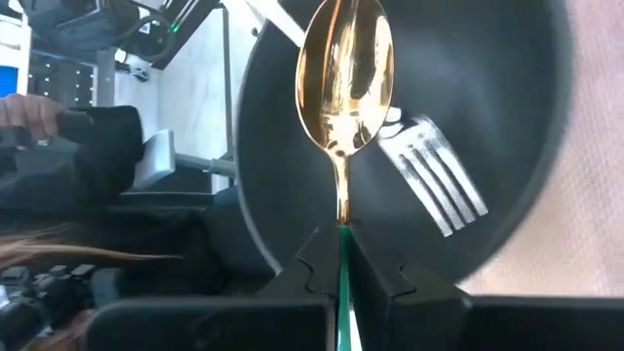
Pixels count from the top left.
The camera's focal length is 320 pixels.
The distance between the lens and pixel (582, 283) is 4.9 inches.
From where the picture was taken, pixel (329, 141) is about 4.3 inches away.
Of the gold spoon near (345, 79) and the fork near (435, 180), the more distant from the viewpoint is the fork.
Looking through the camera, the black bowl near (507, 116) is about 5.6 inches away.
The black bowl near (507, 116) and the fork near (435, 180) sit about 1.8 inches from each other.
